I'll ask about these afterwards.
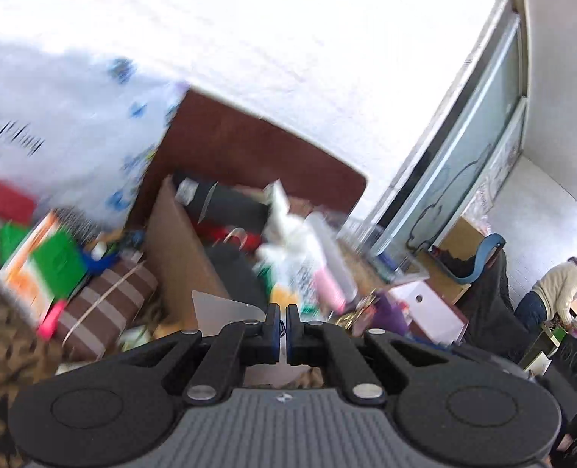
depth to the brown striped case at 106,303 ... 24 centimeters.
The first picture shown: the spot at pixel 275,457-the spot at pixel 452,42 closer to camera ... The spot at pixel 275,457.
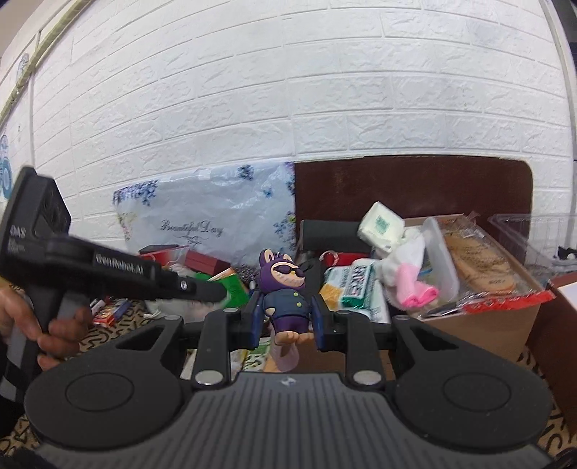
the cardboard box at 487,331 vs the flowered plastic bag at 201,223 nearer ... The cardboard box.
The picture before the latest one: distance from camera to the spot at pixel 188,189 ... 32 centimeters.
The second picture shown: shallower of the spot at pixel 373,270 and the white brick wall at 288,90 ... The spot at pixel 373,270.
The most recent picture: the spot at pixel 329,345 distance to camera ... 9 centimeters.
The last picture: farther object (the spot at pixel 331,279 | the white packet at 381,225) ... The white packet at 381,225.
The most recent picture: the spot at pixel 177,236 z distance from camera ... 59 centimeters.
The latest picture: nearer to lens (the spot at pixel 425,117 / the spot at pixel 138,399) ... The spot at pixel 138,399.
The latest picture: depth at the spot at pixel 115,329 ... 43 centimeters.
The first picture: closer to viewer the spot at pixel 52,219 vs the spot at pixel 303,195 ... The spot at pixel 52,219.
